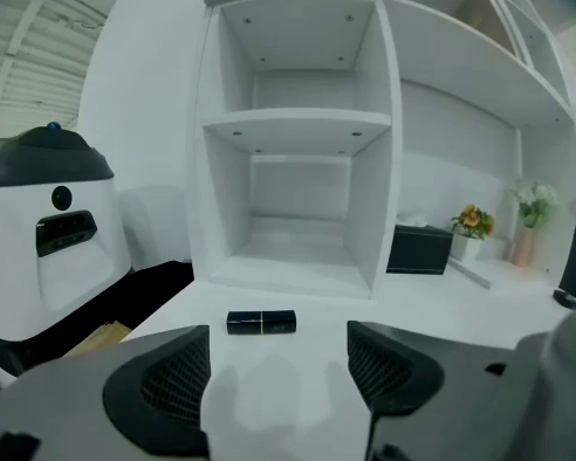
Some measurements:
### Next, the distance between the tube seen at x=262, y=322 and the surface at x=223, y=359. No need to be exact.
53 mm

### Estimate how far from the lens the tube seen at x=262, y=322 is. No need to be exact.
162 mm

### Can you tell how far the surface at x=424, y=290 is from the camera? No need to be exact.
256 mm

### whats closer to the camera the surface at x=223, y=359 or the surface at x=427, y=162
The surface at x=223, y=359

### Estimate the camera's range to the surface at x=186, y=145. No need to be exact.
218 mm

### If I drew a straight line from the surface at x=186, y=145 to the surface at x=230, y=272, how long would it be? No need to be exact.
209 mm

